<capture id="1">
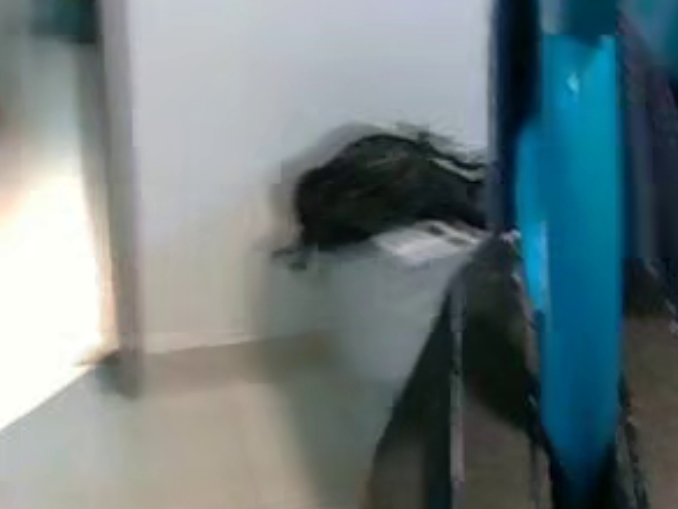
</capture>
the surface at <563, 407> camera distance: 0.07 m
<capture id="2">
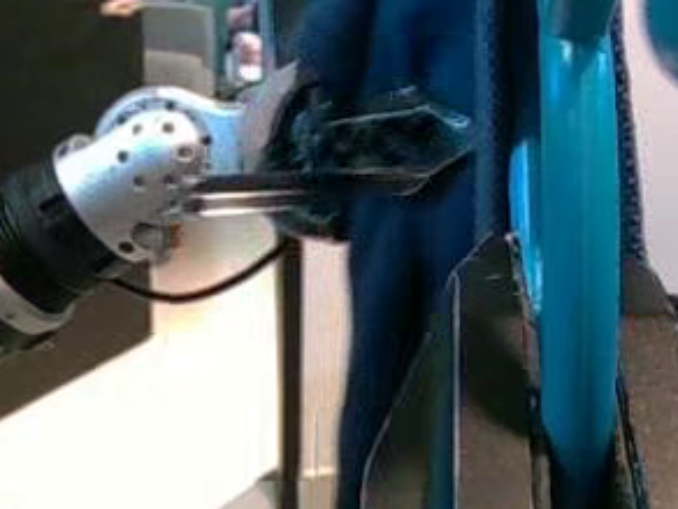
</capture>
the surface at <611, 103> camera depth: 0.07 m
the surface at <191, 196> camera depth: 0.36 m
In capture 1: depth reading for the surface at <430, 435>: 0.07 m
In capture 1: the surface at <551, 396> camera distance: 0.07 m
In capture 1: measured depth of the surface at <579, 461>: 0.07 m
